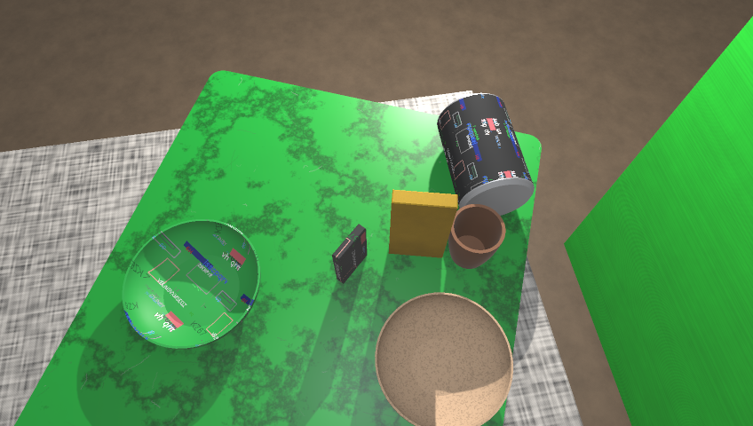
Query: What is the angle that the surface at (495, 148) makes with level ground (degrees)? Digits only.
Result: 1
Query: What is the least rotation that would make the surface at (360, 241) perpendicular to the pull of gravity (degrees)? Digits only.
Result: 89
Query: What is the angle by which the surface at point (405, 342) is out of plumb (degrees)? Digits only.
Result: 58
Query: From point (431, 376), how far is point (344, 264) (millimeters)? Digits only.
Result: 127
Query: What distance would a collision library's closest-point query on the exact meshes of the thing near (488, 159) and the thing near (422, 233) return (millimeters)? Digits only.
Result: 32
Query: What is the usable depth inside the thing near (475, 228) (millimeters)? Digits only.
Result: 51
